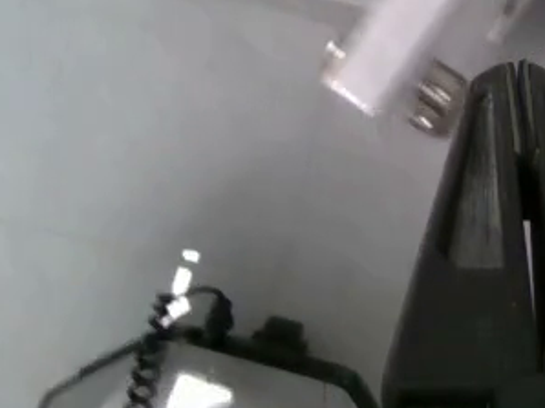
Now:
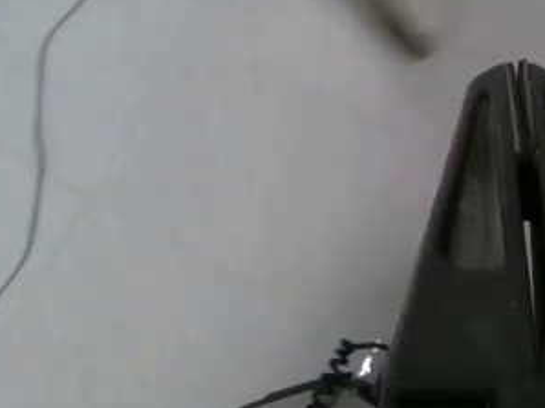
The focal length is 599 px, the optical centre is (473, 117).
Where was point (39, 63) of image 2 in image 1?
out of view
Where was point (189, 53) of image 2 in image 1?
out of view
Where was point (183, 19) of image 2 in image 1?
out of view
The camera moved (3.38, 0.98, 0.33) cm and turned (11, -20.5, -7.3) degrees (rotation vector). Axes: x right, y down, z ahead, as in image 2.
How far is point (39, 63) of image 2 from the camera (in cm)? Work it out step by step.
Match in image 1: out of view, so can't triangulate
Depth ≈ 114.2 cm
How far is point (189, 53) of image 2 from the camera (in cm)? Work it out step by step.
Match in image 1: out of view, so can't triangulate
Depth ≈ 106.7 cm
